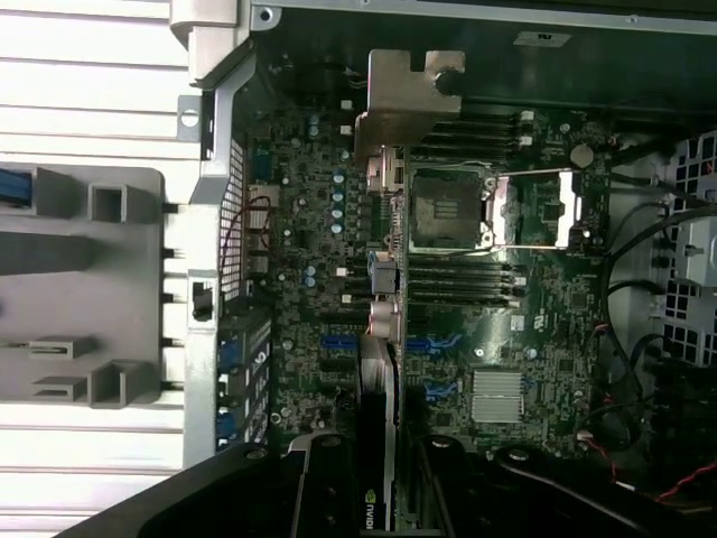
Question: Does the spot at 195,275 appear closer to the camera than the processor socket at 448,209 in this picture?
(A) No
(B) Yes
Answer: B

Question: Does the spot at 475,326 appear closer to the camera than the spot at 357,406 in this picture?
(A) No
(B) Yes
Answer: A

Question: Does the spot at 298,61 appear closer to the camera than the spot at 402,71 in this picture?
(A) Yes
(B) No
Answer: B

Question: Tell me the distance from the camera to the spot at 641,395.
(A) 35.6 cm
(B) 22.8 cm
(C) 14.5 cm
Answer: A

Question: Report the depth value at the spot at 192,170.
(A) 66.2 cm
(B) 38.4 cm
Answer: B

